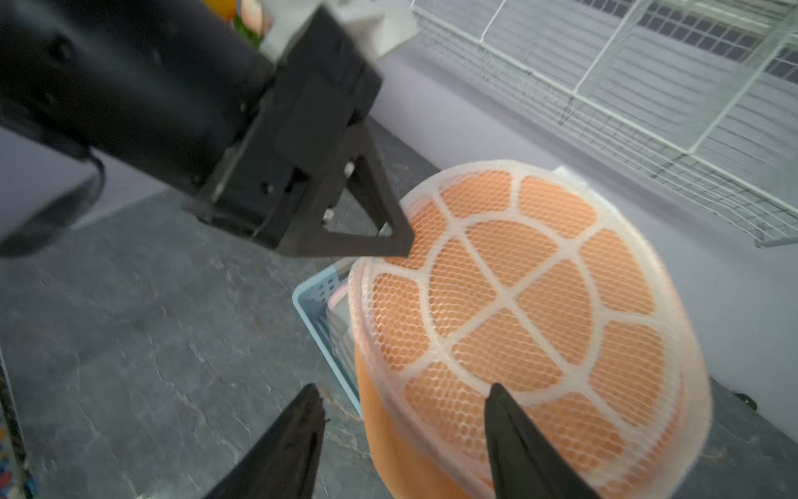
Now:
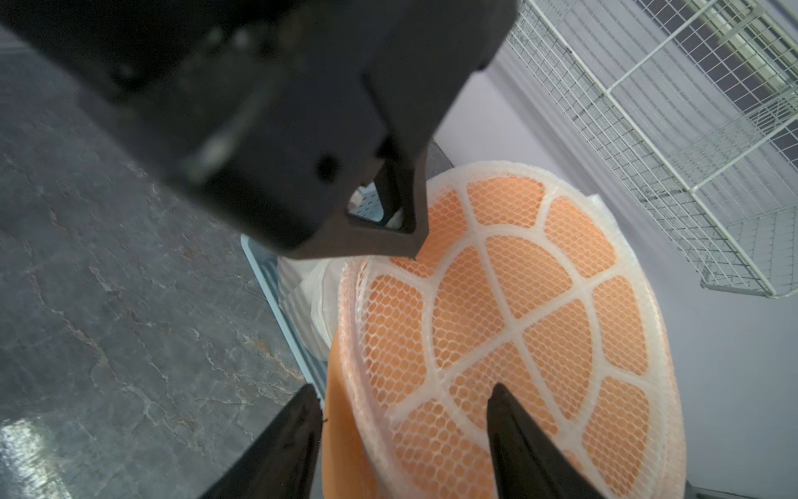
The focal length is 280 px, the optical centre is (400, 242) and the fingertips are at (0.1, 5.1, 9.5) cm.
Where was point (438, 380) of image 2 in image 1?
[439, 344]
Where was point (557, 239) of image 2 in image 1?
[535, 213]
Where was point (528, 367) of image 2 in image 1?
[525, 325]
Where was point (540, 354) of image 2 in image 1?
[537, 312]
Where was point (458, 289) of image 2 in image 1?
[446, 272]
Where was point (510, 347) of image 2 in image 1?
[506, 311]
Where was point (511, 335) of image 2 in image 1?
[504, 301]
